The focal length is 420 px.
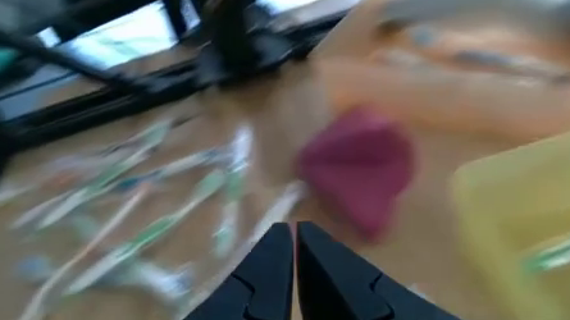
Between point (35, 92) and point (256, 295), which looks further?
point (35, 92)

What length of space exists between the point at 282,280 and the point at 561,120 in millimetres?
362

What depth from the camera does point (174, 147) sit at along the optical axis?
49.2 centimetres

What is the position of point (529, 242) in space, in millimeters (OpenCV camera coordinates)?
(175, 60, 306)

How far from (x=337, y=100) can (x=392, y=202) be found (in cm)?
15.4

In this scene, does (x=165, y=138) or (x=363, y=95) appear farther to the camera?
(x=165, y=138)

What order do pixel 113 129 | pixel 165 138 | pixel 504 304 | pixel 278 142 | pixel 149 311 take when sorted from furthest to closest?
pixel 113 129
pixel 165 138
pixel 278 142
pixel 149 311
pixel 504 304

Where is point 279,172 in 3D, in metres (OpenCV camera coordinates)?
(-0.006, 0.012, 0.423)

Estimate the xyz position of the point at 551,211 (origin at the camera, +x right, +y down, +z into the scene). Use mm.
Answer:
(199, 39, 320)

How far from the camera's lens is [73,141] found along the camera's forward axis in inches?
21.83

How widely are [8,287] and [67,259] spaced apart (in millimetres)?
64

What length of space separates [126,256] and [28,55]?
306mm

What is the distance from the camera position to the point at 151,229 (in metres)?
0.39

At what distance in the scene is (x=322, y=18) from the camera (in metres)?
0.62

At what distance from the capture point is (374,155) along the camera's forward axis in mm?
386

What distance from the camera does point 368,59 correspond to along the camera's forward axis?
525 millimetres

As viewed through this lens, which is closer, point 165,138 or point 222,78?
point 165,138

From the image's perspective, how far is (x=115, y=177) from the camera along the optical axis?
1.525 ft

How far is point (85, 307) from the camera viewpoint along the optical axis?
35.0 cm

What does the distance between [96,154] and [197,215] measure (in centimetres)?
19.6

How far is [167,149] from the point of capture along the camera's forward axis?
49.2cm

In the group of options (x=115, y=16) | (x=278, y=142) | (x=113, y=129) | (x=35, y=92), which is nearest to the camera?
(x=278, y=142)

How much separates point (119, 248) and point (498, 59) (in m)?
0.43
